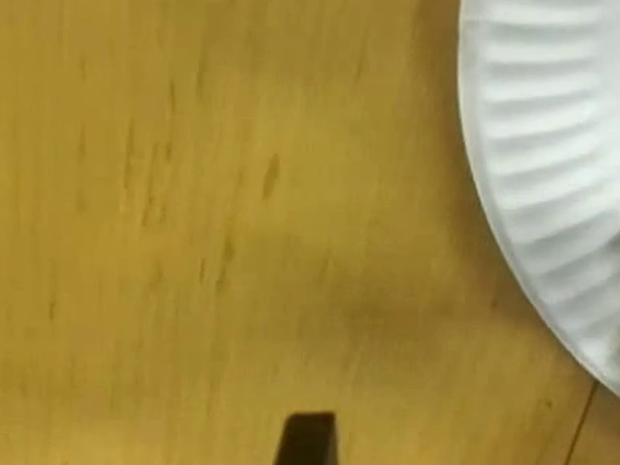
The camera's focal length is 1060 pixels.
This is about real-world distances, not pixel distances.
Question: How far from point (404, 83) is point (532, 288)?
Answer: 5.8 centimeters

Question: i need the depth for point (287, 112)
Answer: 26.9 centimeters

Question: Calculate the distance from point (426, 196) to point (346, 151).
Answer: 2.3 centimeters

Question: what is distance of point (404, 83) to the camera
Answer: 25.5 centimeters

Question: Is point (284, 291) nearer the camera than point (532, 288), or is it the reverse?
Answer: Point (532, 288)

Question: Depth to point (346, 151), please.
Answer: 26.9 centimeters

